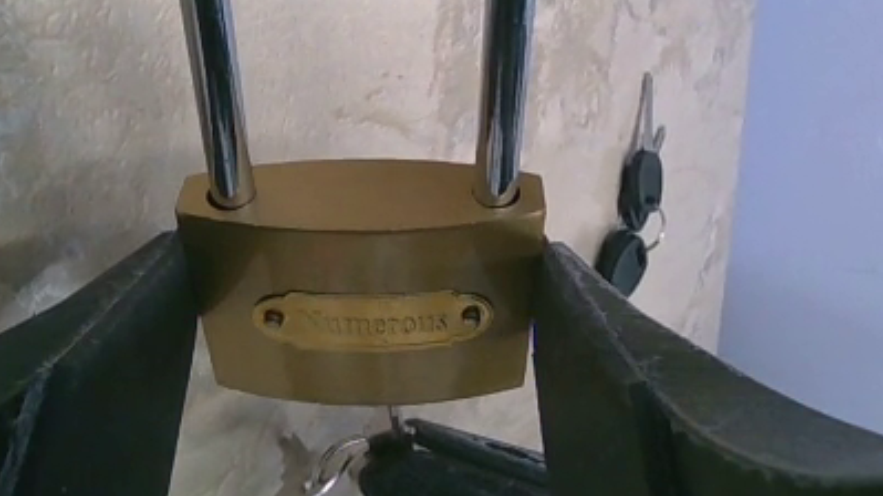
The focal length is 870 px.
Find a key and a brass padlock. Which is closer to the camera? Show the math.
Key: pixel (640, 191), depth ≈ 38.5 cm
Brass padlock: pixel (355, 280), depth ≈ 13.1 cm
Compare the depths: 13.1 < 38.5
Closer: brass padlock
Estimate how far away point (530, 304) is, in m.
0.139
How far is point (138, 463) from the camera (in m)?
0.118
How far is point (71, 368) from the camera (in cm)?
9.3
